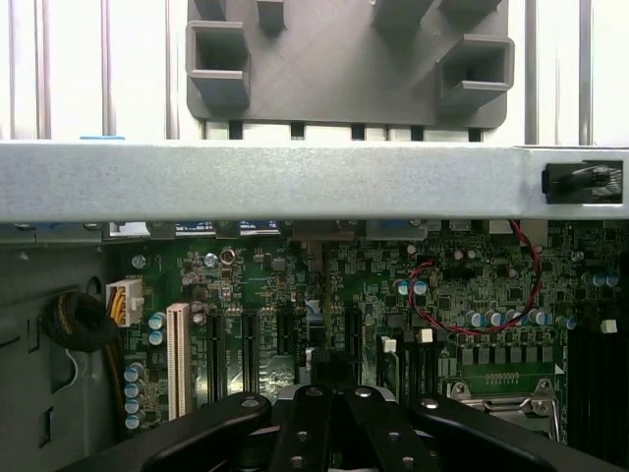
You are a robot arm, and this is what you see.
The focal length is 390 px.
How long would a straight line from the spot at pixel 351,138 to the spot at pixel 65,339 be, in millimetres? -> Straight line: 194 millimetres.
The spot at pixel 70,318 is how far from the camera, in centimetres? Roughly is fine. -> Close to 17 centimetres.
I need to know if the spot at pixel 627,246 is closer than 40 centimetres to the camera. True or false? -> True.
